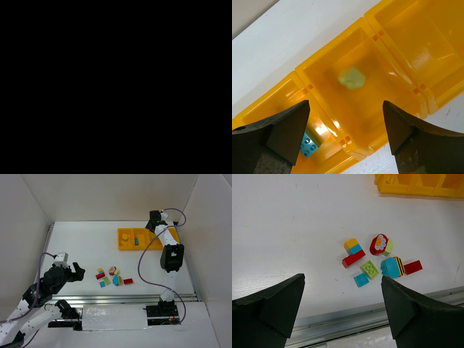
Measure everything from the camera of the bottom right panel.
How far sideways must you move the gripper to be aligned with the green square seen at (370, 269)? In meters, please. 0.07 m right
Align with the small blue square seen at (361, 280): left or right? right
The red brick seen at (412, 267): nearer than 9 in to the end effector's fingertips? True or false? false
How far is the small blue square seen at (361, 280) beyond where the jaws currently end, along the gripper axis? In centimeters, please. 13 cm
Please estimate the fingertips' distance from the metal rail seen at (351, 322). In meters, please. 0.28 m
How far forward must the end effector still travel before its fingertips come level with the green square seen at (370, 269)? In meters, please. 0.17 m
